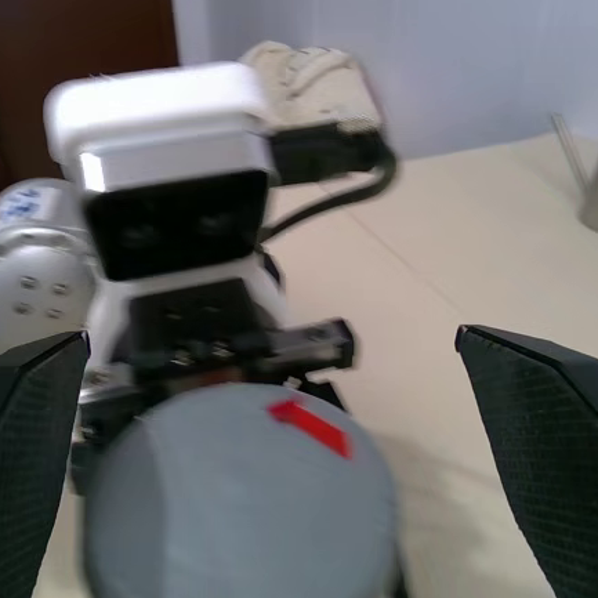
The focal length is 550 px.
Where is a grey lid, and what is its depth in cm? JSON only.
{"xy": [231, 524], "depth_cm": 7.7}
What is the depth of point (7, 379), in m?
0.073
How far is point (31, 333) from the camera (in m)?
0.223
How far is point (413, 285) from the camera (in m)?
0.477
